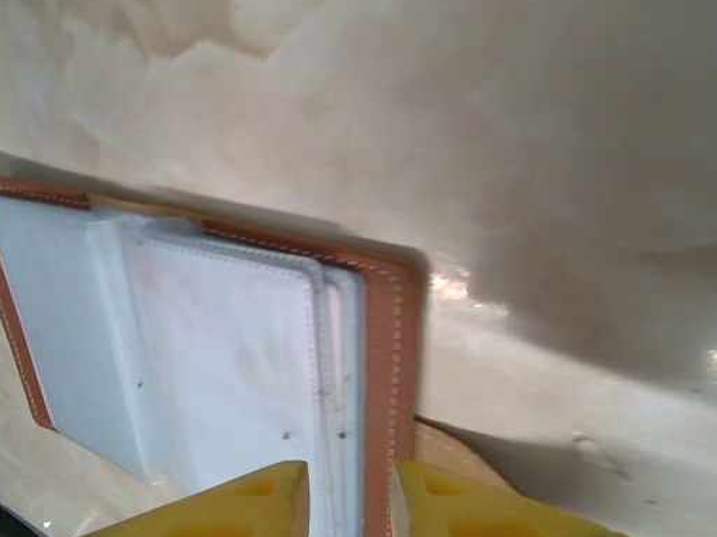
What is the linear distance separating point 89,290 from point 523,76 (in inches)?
5.10

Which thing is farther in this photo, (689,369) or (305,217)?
(305,217)

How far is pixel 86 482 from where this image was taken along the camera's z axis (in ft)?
0.81

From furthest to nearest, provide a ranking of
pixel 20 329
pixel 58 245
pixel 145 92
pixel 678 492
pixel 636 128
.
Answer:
pixel 20 329
pixel 58 245
pixel 145 92
pixel 678 492
pixel 636 128

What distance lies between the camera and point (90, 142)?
5.94 inches

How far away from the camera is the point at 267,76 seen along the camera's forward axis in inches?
4.51

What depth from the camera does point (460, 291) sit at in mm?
112

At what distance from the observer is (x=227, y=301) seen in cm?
13.2

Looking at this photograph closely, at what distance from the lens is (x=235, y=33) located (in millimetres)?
114

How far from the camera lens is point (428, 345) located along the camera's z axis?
121 millimetres

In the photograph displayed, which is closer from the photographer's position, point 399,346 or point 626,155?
point 626,155

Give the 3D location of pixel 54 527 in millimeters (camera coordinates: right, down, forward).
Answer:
(-167, 142, 295)

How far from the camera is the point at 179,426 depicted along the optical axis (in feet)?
0.54

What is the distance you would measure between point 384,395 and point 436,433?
0.01 metres

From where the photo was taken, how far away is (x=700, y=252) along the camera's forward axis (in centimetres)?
8.8

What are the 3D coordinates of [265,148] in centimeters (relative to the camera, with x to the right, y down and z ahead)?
(-2.1, -2.6, 12.2)

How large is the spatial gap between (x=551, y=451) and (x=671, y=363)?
0.03 metres

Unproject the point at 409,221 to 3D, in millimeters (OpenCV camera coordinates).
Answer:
(10, -9, 111)

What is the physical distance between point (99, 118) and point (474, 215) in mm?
103

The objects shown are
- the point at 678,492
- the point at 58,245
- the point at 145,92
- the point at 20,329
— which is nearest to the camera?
the point at 678,492

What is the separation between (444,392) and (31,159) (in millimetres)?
142

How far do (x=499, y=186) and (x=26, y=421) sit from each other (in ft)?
0.83

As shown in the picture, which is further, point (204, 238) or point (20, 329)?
point (20, 329)
